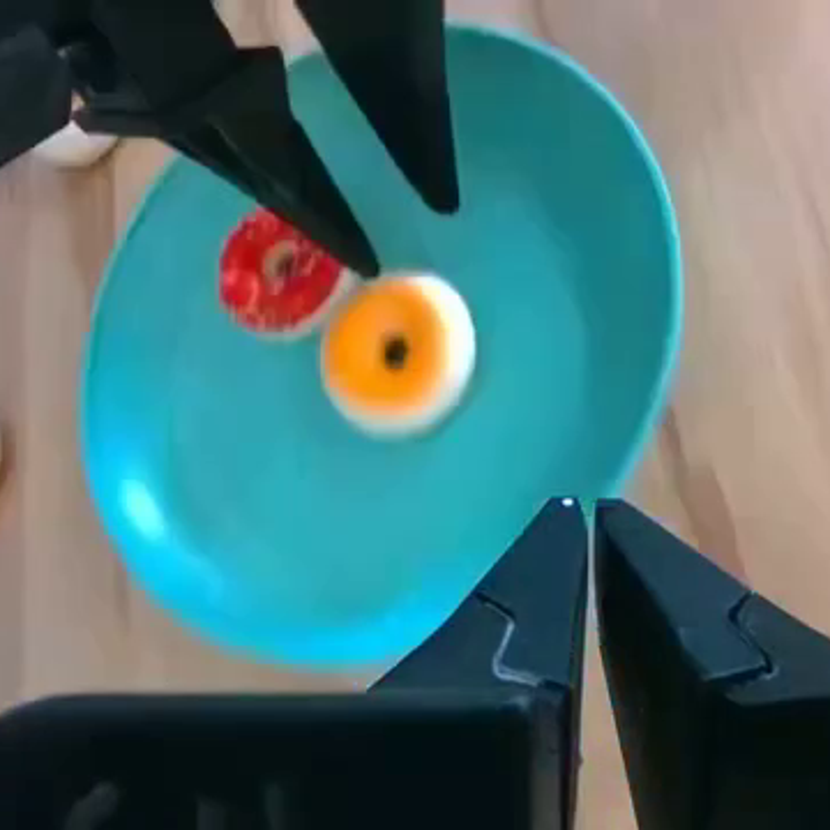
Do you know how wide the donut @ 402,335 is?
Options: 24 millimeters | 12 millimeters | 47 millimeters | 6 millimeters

47 millimeters

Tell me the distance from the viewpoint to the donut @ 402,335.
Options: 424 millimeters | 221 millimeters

221 millimeters

